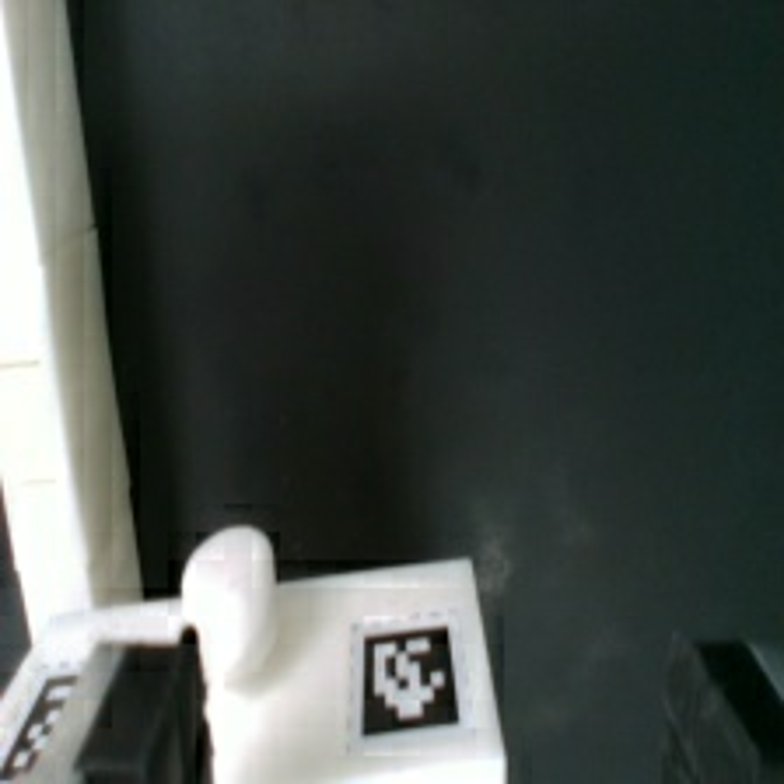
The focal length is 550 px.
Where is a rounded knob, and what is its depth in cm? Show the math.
Location: (232, 596)
Endpoints: (183, 612), (274, 612)
Size in pixels = 274 - 183 = 91 px
Real size ≈ 1.9 cm
Distance from the camera = focal length · real size / size in pixels = 550 · 1.9 / 91 = 11.5 cm
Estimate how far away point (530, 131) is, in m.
0.173
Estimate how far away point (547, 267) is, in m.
0.181
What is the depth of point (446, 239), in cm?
17.8
